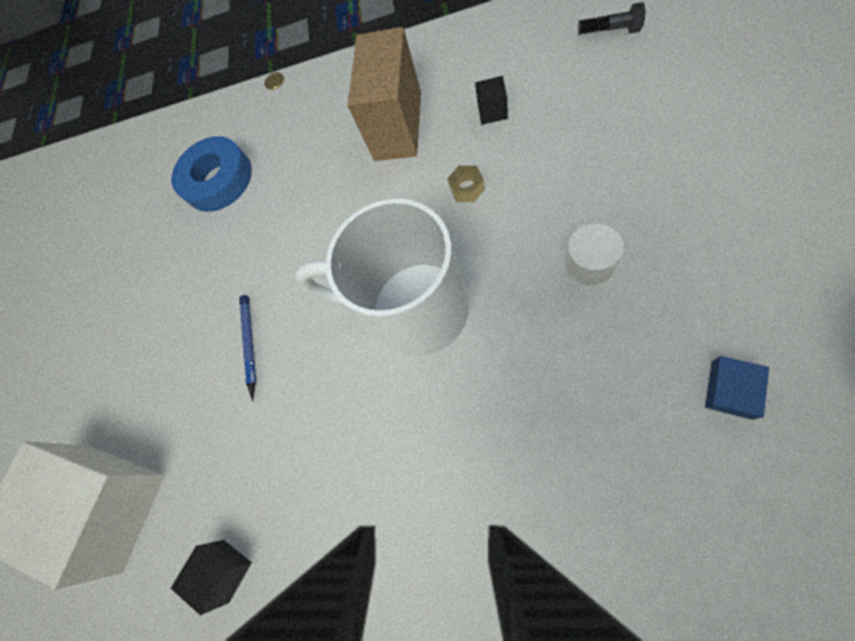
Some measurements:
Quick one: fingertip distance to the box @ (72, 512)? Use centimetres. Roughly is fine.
~29 centimetres
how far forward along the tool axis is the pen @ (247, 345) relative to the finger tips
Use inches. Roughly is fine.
~9 inches
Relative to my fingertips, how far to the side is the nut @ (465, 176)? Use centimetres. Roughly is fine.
3 centimetres to the right
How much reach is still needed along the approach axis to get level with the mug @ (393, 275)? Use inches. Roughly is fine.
~9 inches
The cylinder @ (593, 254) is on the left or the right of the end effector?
right
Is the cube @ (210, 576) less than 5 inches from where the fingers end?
nope
